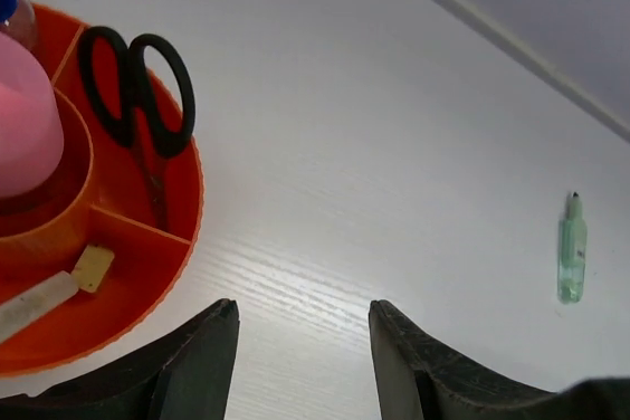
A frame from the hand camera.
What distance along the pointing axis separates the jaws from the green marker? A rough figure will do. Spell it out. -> twenty centimetres
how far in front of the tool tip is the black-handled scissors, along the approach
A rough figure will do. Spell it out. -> nine centimetres
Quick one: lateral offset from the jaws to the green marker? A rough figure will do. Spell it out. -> twenty-five centimetres to the right
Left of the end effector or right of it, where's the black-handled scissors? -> left
